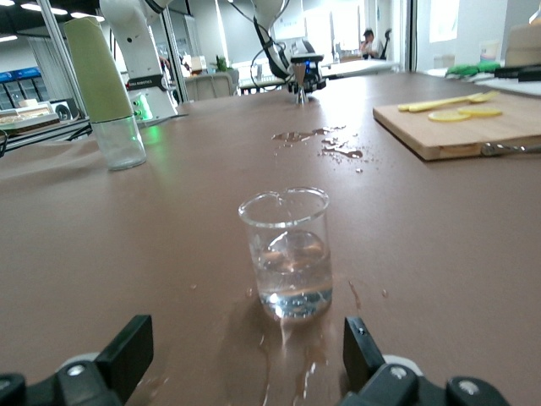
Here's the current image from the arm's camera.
Along the camera's viewing axis, the green-sleeved bottle at column 106, row 93 is 20.5 in out.
Pixel column 190, row 150 sits 24.3 in from the camera.
Looking at pixel column 46, row 362 and pixel column 336, row 249, what sits nearer the lens is pixel column 46, row 362.
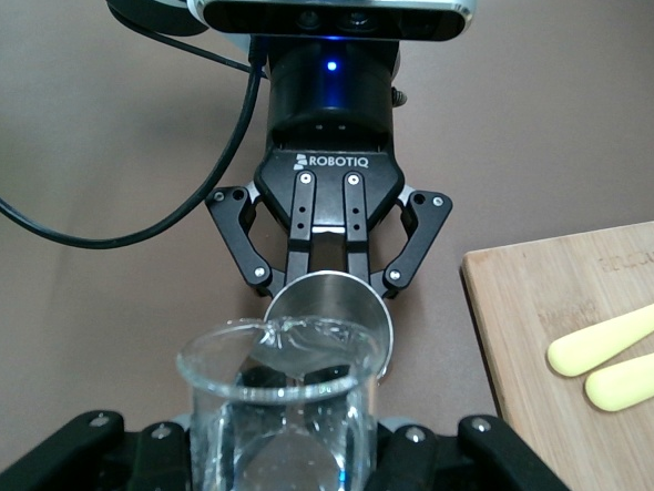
Along the camera's viewing axis, pixel column 327, row 186 is 8.4 in out.
Pixel column 614, row 300 sits 10.5 in from the camera.
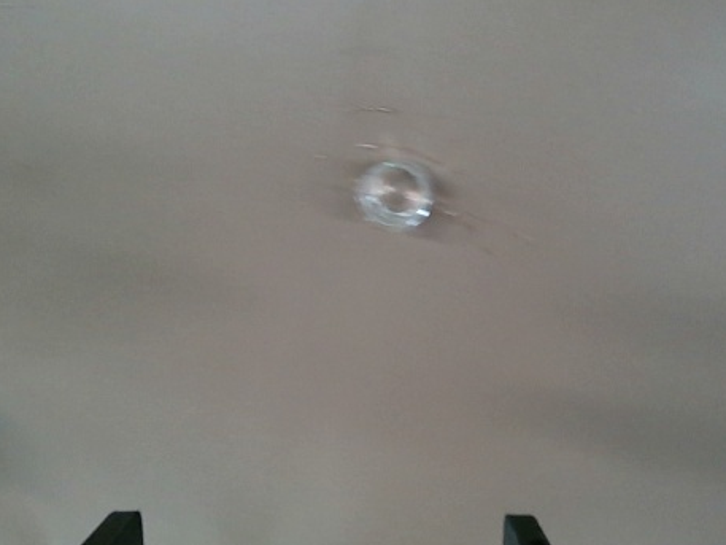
Along the camera's viewing axis, pixel column 169, row 193 is 21.0 in out.
Pixel column 480, row 123 sits 18.5 in from the camera.
